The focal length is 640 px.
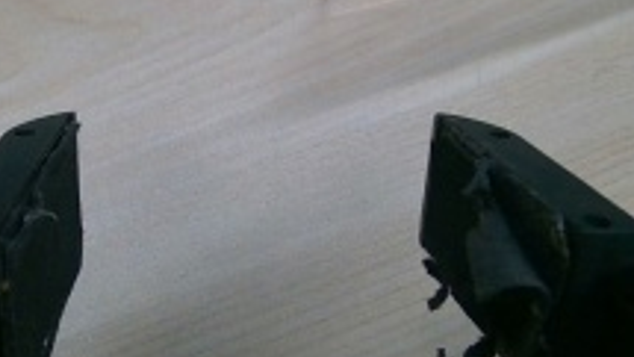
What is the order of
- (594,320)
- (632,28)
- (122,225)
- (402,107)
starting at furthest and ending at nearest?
(632,28), (402,107), (122,225), (594,320)

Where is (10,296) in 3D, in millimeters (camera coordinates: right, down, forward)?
(-33, 13, 66)

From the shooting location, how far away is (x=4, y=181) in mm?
73

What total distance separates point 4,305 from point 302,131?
9.5cm

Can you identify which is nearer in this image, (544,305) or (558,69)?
(544,305)

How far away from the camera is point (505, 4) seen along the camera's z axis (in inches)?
7.04

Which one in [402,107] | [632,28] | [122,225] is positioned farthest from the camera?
[632,28]

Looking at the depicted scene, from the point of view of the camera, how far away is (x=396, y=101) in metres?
0.160

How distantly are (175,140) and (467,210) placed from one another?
7.6 centimetres

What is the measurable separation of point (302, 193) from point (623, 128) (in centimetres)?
7.9

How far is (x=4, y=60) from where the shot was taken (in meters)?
0.149

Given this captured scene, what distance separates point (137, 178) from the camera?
5.55 inches

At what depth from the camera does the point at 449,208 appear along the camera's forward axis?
0.323 ft

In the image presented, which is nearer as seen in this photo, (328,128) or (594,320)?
(594,320)

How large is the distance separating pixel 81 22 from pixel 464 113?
9.9cm

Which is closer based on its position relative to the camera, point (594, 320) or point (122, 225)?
point (594, 320)

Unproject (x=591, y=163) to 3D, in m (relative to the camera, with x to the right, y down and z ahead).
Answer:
(0.062, -0.004, 0.160)

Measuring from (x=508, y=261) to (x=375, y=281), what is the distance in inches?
2.34

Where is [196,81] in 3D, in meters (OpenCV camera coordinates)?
(-0.030, -0.024, 0.154)

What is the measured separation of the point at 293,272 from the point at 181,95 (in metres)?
0.050

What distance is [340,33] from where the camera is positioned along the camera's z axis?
16.7 cm

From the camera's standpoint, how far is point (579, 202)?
80mm

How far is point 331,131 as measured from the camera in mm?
154
